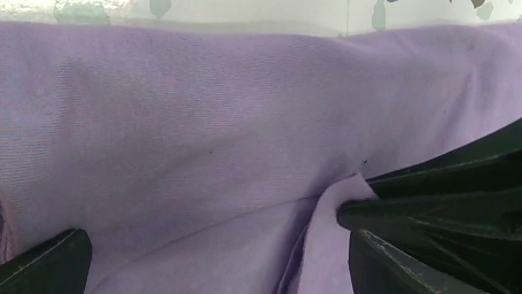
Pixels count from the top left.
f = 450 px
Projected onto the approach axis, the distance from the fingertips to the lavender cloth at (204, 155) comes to 2.9cm.
